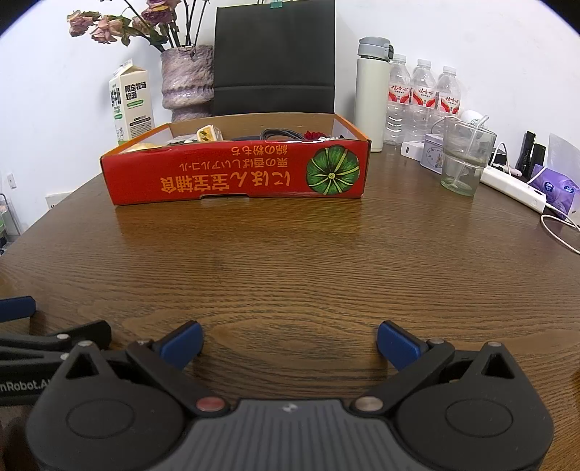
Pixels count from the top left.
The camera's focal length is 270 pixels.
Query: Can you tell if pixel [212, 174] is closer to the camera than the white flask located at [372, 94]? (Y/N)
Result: Y
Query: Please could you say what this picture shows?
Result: A black gripper with blue fingertips faces a wooden table with an open red box, a vase of flowers, bottles and other everyday items toward the back.
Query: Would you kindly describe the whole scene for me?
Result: A dark wooden table stands against a white wall, with its middle left mostly clear and a black gripper with blue-tipped fingers in the foreground. Toward the back is an open red box holding a few items, with a vase of flowers, a carton and a black panel behind it. To the right are a white flask, bottles of water, a clear cup, a white power strip and some cables.
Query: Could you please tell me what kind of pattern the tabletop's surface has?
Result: Dark brown wood grain
